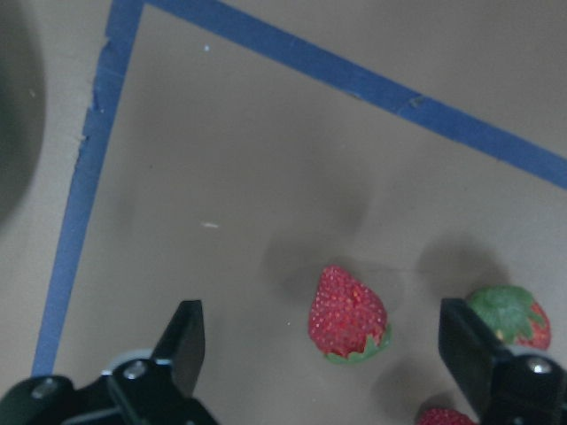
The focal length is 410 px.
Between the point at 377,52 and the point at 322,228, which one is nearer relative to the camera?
the point at 377,52

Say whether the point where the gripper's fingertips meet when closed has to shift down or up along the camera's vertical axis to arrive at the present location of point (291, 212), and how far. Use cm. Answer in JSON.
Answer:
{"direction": "up", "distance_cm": 3.8}

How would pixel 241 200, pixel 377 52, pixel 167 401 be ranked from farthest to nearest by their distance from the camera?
pixel 241 200 > pixel 377 52 > pixel 167 401

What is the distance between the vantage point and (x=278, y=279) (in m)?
0.17

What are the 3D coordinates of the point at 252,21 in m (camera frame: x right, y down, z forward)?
(-0.012, -0.061, 0.133)

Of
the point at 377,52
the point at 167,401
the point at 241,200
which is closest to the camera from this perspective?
the point at 167,401

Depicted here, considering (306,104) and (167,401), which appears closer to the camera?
(167,401)

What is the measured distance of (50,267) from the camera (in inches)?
6.88

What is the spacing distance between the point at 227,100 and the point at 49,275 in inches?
4.32

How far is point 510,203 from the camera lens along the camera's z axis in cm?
15.6

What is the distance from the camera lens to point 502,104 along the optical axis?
5.55 inches

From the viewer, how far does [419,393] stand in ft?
0.65

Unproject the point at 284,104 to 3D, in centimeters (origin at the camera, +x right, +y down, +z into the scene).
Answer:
(-0.2, -3.7, 14.3)

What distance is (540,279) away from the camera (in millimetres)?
170

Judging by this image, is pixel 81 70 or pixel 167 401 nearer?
pixel 167 401

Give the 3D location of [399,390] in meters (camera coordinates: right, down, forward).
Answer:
(0.052, 0.086, 0.198)

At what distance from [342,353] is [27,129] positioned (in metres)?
0.14

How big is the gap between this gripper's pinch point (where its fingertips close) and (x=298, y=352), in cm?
4.2

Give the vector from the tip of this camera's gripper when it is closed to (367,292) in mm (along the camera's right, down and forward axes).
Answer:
(18, -7, 1)

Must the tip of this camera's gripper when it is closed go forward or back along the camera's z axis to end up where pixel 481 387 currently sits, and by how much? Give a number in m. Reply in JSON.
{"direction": "back", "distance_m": 0.047}

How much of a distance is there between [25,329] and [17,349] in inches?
0.56

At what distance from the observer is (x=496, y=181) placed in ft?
0.50

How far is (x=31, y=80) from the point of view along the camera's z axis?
0.14 m

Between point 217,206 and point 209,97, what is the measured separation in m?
0.04

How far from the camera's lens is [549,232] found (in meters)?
0.16

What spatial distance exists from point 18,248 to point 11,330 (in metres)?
0.05

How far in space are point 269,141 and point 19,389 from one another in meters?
0.10
